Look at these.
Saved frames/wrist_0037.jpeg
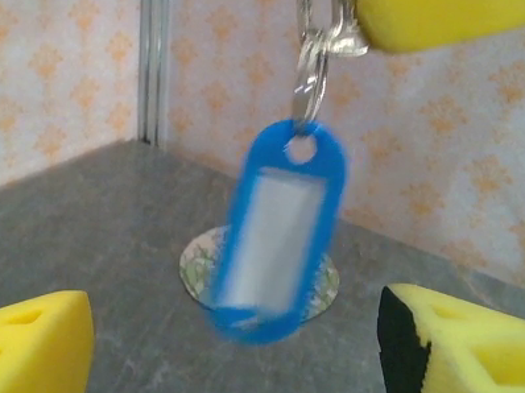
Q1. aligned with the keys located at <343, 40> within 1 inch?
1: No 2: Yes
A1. 1

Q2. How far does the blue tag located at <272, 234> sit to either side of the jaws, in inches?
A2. right 0.3 inches

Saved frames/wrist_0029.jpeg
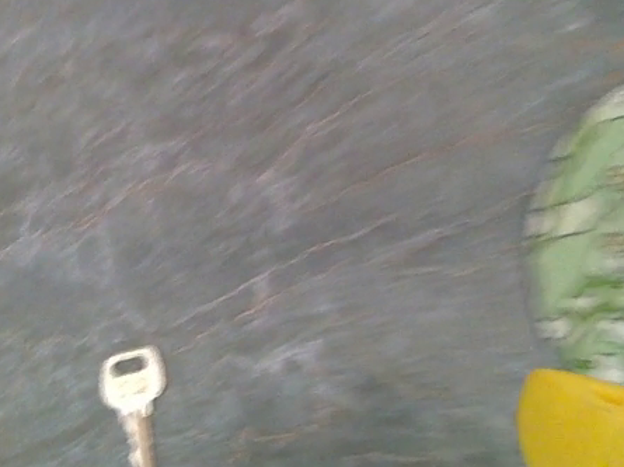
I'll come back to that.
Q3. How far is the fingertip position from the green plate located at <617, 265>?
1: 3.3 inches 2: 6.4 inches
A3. 2

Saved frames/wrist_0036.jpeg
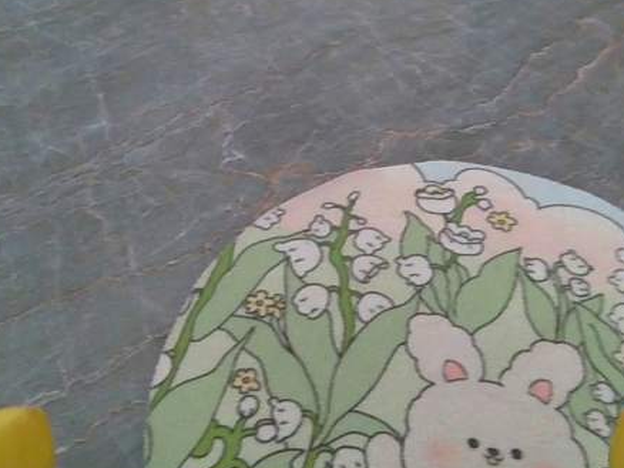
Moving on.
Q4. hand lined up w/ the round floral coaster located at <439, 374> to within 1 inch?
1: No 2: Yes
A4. 1

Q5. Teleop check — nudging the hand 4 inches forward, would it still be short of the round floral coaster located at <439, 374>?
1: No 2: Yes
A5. 1

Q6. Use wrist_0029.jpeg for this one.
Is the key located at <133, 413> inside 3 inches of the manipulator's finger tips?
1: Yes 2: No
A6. 2

